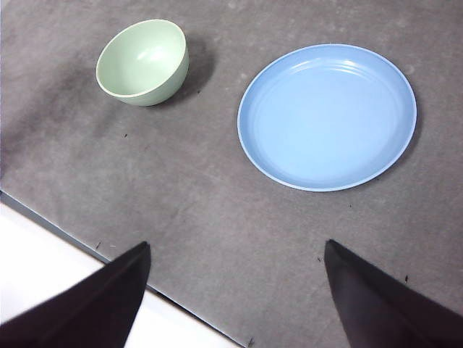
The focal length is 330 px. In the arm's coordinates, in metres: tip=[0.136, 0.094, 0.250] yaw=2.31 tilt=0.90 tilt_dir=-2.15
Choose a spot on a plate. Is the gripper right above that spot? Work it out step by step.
Plate: pixel (326, 116)
Going straight down, the gripper lands at: (306, 311)
Error right in the picture ≈ 0.047 m
Error up in the picture ≈ 0.217 m
Picture right, in the arm's axes = (cos(yaw), sin(yaw)) = (cos(2.31), sin(2.31)) = (-0.674, 0.739)
Picture up, in the arm's axes = (-sin(yaw), cos(yaw)) = (-0.739, -0.674)
Move = error right · picture right + error up · picture up = 0.047 · (-0.674, 0.739) + 0.217 · (-0.739, -0.674) = (-0.192, -0.112) m
Goal = tip + move = (0.136, 0.094) + (-0.192, -0.112) = (-0.056, -0.018) m
Distance to move = √((-0.192)² + (-0.112)²) = 0.222 m
Lined up (within 0.02 m)? 0.222 ≥ 0.02, so no
